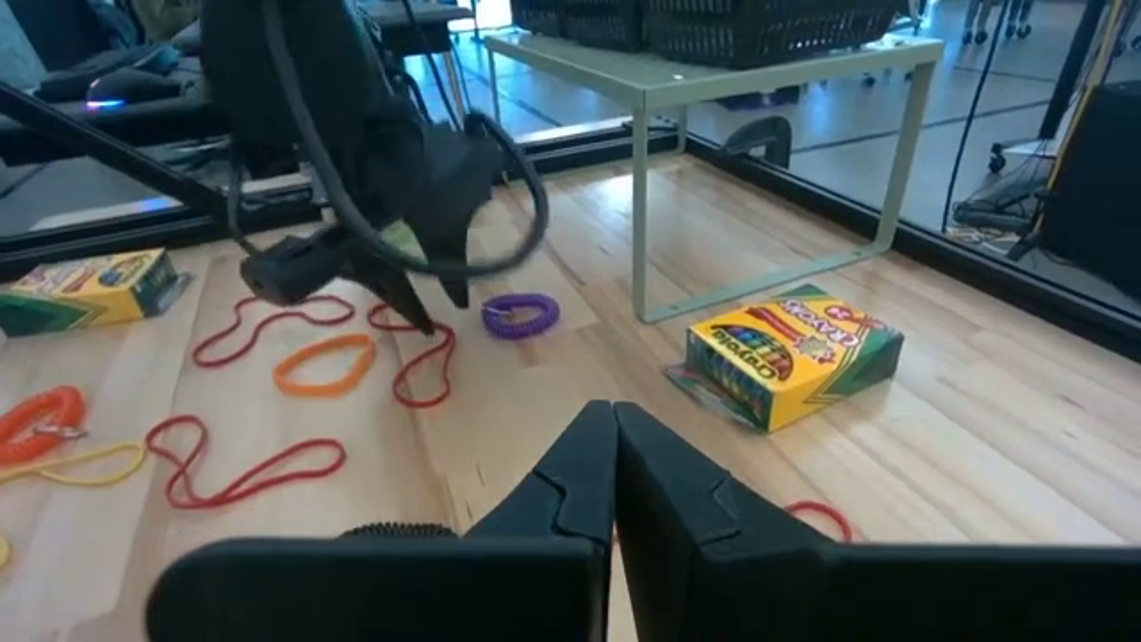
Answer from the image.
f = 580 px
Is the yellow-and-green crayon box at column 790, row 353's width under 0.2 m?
yes
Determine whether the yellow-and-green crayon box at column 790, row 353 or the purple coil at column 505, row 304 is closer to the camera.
yellow-and-green crayon box
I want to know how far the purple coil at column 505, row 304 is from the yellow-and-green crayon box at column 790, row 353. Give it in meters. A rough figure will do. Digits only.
0.20
